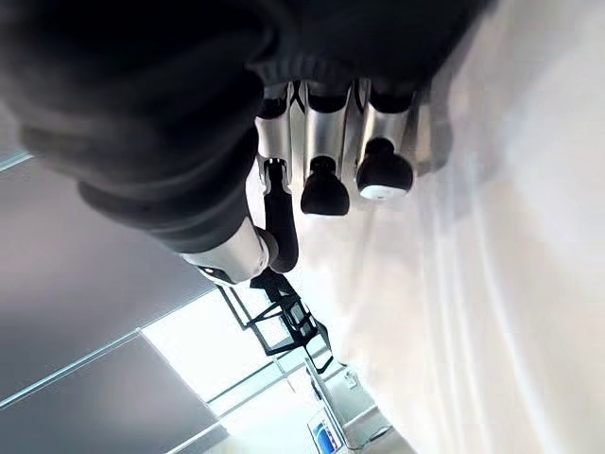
From the camera's viewpoint, the closer of the point at (491, 27) and the point at (459, 363) is the point at (491, 27).
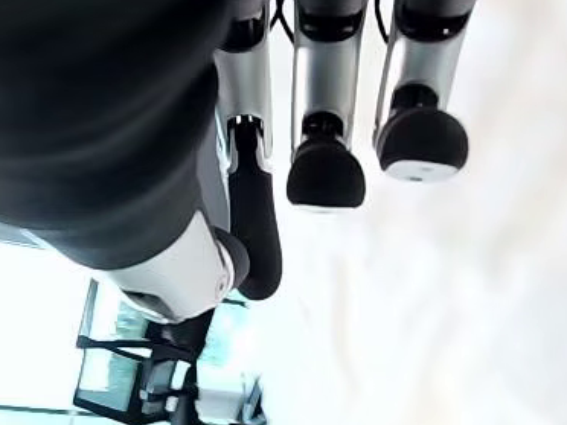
From the camera's viewpoint, the closer of the point at (211, 92) and the point at (317, 348) is the point at (211, 92).
